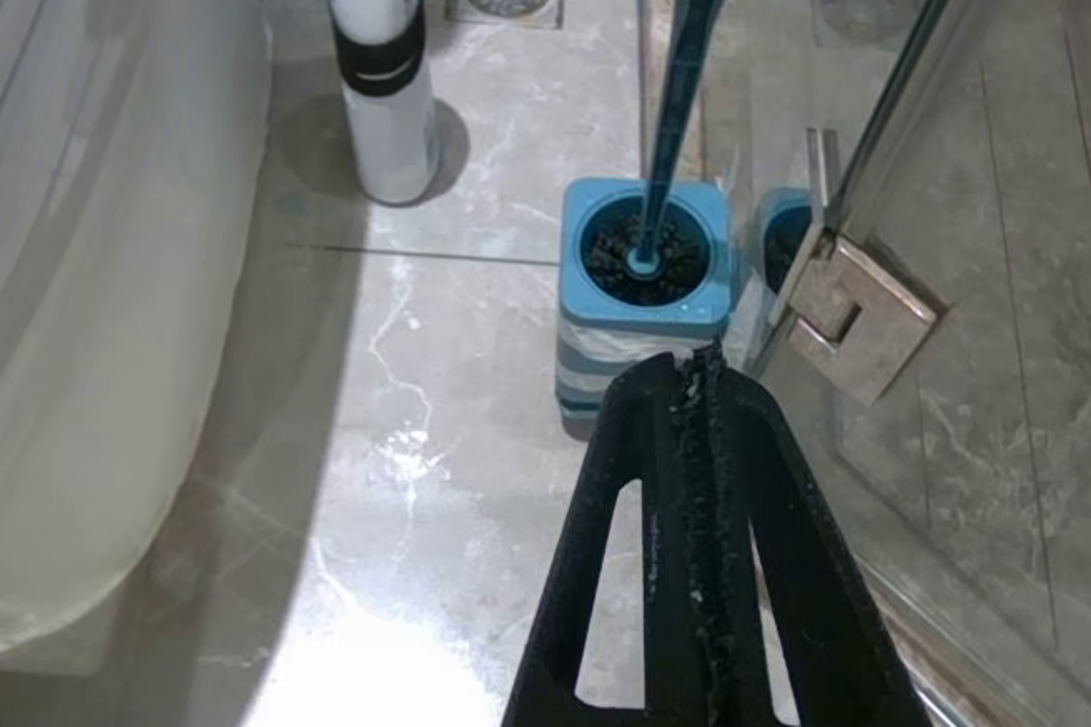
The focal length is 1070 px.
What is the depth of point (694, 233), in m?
0.641
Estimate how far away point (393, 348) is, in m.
0.787
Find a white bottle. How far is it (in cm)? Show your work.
Position in the image: (380, 27)
Endpoints: (333, 28), (426, 19)
Size in the image = sqrt((426 - 333)^2 + (28 - 19)^2) = 93 px
Real size: about 5.9 cm
Depth = focal length * real size / size in the image = 1070 * 5.9 / 93 = 67.9 cm
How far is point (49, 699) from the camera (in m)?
0.687
